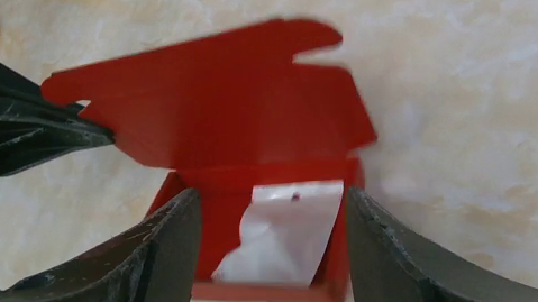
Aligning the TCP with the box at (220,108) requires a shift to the left.
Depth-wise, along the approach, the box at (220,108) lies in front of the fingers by 7.2 cm.
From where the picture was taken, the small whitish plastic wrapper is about 26.9 cm away.
